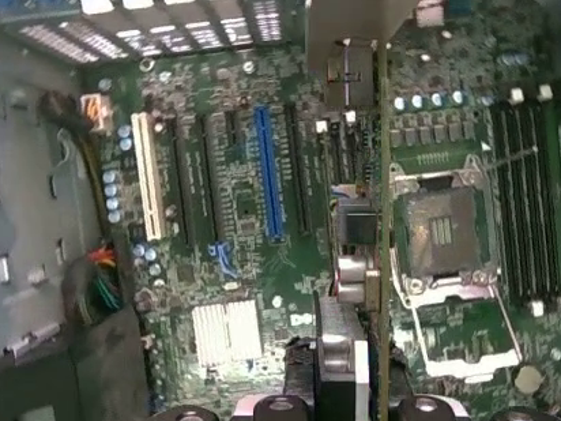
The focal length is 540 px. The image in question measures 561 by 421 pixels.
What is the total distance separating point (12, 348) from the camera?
26.2cm

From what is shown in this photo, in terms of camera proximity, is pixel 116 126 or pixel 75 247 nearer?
pixel 75 247

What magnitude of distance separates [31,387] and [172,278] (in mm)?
138

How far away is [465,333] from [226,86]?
0.794 ft

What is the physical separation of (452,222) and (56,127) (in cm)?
26.8

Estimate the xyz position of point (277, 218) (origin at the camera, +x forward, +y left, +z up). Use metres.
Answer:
(0.369, 0.002, -0.005)

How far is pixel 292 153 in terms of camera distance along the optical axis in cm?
36.8

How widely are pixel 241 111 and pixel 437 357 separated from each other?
0.222 m

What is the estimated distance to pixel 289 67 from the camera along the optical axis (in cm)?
37.2

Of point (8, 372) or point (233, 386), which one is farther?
point (233, 386)

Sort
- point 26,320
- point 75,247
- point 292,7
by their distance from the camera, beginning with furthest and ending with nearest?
point 75,247
point 292,7
point 26,320

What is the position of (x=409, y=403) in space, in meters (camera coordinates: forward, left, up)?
(0.109, -0.027, -0.040)

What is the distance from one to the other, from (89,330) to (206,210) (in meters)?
0.114

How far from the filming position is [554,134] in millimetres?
366

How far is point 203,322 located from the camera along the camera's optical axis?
0.377m

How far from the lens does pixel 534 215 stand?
1.202 feet

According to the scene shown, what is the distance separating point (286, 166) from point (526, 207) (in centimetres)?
17.2

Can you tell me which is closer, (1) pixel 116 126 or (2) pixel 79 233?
(2) pixel 79 233

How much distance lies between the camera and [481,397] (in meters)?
0.378

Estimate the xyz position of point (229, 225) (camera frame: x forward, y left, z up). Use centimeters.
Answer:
(37.9, 3.5, -1.0)

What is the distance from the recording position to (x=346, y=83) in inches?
5.14

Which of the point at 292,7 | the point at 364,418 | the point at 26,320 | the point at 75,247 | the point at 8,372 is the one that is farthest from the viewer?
the point at 75,247

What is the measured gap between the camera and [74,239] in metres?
0.345
